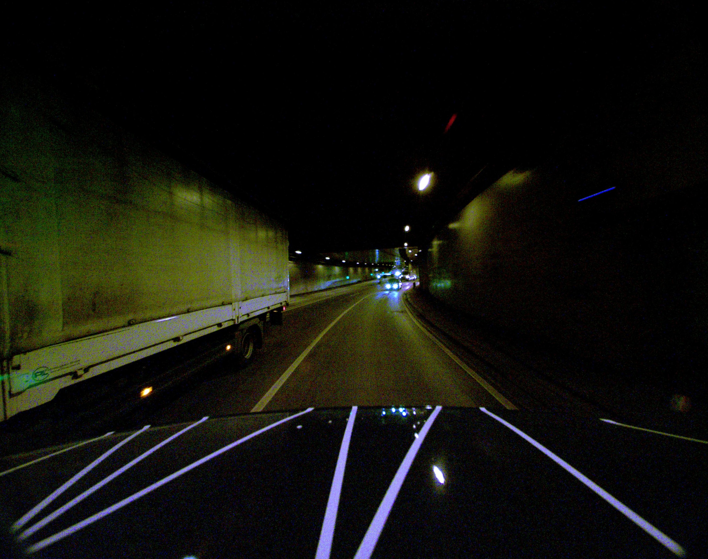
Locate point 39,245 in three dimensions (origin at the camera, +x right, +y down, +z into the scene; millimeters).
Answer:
(-1999, -233, 1574)

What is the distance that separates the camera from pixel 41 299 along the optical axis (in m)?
1.57

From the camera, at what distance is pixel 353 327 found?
29.3 feet

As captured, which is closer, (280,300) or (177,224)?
(177,224)

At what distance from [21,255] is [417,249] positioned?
104 feet

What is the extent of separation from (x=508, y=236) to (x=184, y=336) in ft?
22.6

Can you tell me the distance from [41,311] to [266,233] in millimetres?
3839

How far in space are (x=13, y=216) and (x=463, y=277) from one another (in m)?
10.4

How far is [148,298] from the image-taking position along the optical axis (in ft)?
7.74

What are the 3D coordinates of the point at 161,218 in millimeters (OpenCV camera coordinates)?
(-1968, -645, 2527)

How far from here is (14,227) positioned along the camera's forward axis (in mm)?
1464

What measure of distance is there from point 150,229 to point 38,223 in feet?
2.75

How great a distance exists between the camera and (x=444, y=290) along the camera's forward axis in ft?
44.4

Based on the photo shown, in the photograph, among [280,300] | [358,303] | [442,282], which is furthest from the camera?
[358,303]

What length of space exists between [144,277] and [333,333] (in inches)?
233

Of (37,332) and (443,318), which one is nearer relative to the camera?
(37,332)

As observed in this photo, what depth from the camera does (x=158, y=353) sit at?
8.08ft

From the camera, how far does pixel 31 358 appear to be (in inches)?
60.0

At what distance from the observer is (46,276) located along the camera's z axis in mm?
1606

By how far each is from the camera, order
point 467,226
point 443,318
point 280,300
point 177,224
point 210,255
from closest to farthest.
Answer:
point 177,224
point 210,255
point 280,300
point 467,226
point 443,318

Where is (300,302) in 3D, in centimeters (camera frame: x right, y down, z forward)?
(-411, 155, 1871)

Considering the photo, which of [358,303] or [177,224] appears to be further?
[358,303]

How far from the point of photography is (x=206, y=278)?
3.22 metres
